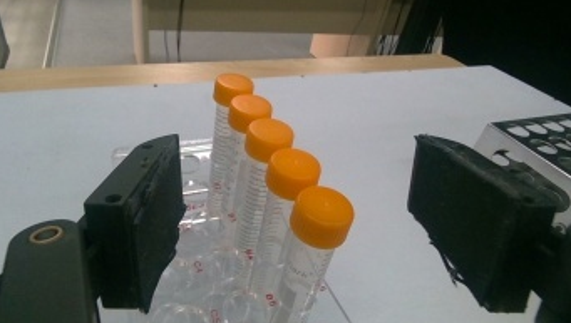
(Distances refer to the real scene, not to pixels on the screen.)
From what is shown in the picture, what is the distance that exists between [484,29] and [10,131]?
146.4cm

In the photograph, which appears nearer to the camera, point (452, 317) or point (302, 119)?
point (452, 317)

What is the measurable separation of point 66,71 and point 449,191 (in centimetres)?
49.1

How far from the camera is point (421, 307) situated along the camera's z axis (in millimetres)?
248

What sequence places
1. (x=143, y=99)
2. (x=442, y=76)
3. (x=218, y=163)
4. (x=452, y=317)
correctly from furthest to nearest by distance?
(x=442, y=76)
(x=143, y=99)
(x=452, y=317)
(x=218, y=163)

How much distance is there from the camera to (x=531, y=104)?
0.569 m

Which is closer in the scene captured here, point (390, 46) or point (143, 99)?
point (143, 99)

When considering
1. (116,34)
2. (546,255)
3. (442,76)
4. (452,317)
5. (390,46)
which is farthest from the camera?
(116,34)

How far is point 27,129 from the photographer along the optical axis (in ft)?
1.016

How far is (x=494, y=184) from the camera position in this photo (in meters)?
0.077

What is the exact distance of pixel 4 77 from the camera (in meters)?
0.406

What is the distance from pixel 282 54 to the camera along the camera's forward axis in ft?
7.692

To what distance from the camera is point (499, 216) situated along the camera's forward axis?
7.6 cm

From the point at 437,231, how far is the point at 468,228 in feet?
0.038

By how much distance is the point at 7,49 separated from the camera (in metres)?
1.581

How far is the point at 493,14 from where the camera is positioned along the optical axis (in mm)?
1283

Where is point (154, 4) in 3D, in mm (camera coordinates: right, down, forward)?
(-525, -632, 1408)

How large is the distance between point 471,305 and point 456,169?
8.32 inches

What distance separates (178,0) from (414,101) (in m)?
1.243

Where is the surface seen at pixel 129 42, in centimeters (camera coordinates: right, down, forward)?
(-96.3, -73.5, 216.2)

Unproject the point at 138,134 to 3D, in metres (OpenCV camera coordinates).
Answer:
(-0.140, -0.025, 0.334)

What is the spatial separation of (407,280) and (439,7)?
1.506 metres

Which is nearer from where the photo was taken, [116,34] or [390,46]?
[390,46]
